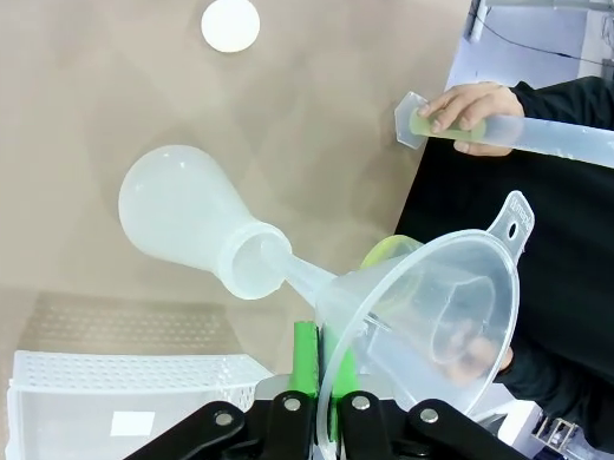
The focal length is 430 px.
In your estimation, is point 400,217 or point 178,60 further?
point 400,217

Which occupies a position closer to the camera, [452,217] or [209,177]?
[209,177]

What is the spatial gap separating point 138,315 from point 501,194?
0.46 meters

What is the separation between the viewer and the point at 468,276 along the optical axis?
16.4 cm

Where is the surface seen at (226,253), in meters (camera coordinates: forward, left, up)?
(0.240, 0.046, -0.013)

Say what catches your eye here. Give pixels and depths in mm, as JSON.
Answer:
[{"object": "funnel", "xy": [426, 314], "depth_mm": 172}]

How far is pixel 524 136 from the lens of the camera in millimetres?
395

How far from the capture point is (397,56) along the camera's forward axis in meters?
0.49

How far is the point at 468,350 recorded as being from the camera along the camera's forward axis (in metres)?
0.17

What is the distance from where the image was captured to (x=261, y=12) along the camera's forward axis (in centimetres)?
37.3

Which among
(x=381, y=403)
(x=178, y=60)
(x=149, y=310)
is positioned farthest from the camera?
(x=149, y=310)

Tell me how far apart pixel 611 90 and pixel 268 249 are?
1.758ft

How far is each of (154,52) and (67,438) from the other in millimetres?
399

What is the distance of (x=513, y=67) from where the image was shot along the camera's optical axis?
215.4 centimetres

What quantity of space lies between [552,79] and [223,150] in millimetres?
2905

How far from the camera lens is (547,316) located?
46.8 cm

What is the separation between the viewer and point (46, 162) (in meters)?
0.30

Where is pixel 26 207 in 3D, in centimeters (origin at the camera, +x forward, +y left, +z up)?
(30.0, 23.2, 2.1)
